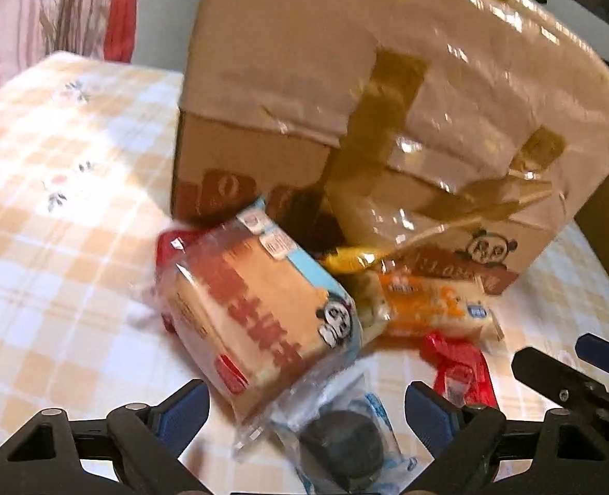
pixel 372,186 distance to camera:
22.7 cm
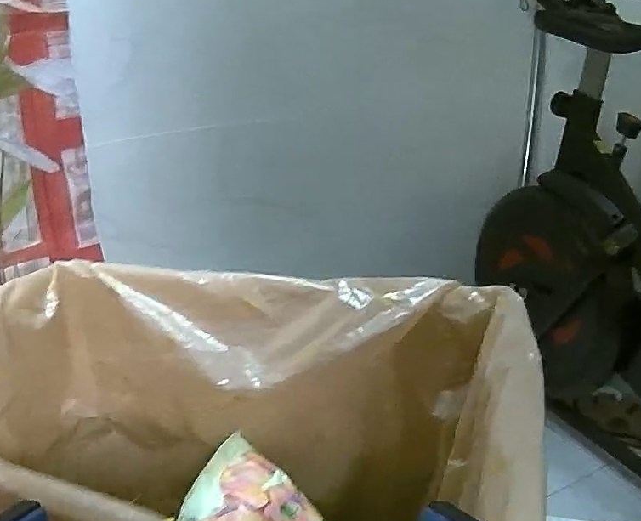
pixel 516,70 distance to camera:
145.5 cm
